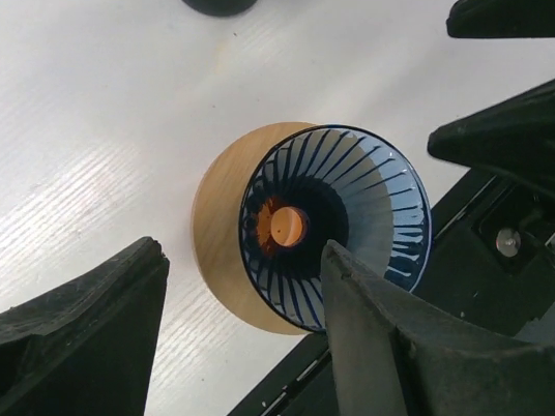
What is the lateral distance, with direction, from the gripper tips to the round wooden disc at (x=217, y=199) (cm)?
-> 1.6cm left.
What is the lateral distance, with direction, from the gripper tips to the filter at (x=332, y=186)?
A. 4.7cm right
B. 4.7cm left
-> A
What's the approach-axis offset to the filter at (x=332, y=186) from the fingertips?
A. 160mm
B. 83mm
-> B
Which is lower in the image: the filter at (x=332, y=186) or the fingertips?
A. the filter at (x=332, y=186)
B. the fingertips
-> B
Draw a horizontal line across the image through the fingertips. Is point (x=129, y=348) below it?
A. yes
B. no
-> A
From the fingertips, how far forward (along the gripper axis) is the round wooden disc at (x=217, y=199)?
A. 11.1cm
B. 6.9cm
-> B
